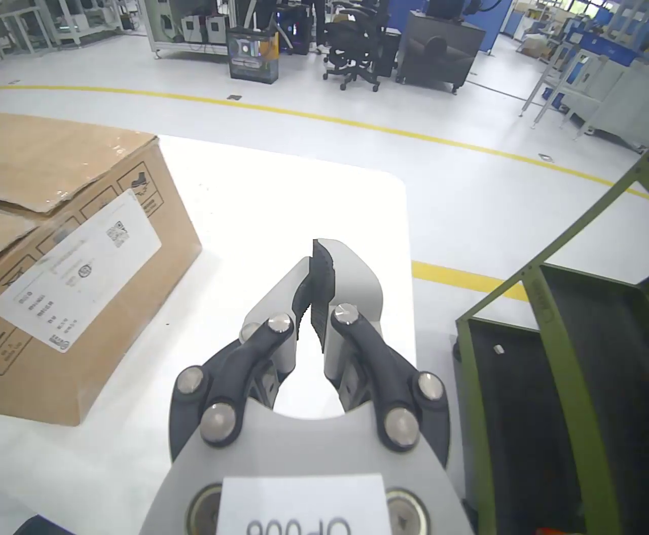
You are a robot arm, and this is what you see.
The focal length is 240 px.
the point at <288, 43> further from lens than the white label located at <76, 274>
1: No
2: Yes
2: Yes
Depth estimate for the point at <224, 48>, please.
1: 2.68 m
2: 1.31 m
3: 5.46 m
1: 2.68 m
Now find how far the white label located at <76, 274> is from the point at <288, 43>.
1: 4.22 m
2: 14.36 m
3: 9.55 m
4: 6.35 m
1: 4.22 m
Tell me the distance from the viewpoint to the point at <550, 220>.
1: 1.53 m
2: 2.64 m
1: 1.53 m
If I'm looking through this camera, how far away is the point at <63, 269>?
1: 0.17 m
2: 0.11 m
1: 0.17 m
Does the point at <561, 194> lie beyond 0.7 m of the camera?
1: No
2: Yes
2: Yes
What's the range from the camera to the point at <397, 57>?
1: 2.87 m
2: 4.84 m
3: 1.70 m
1: 2.87 m
